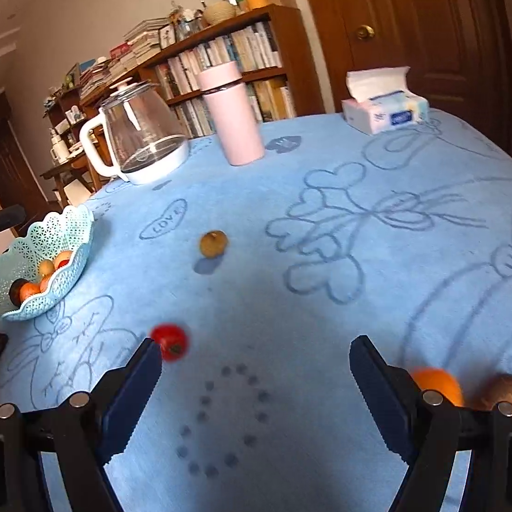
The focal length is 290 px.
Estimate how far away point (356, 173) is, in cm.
31.2
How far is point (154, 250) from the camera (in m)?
0.312
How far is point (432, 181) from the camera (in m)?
0.264
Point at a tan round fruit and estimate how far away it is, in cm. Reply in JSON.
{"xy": [214, 243], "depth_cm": 26.1}
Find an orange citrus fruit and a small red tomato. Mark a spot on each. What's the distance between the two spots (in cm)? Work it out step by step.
Orange citrus fruit: at (439, 382), depth ≈ 10.6 cm
Small red tomato: at (169, 341), depth ≈ 18.3 cm
Offset across the image ≈ 14.6 cm
Depth offset = 18.3 - 10.6 = 7.7 cm
Distance = √(offset across the image² + depth offset²) = √(14.6² + 7.7²) = 16.5 cm
